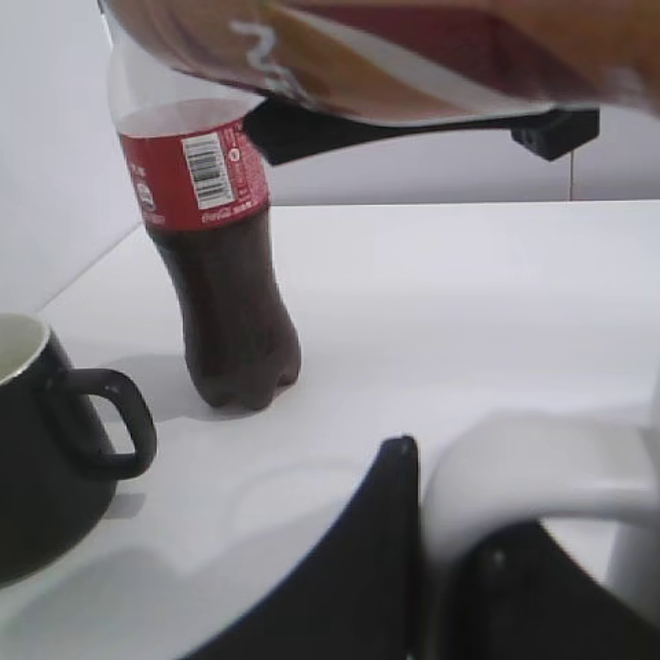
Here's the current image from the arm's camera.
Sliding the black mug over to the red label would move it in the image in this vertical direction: up.
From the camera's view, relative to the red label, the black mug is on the left.
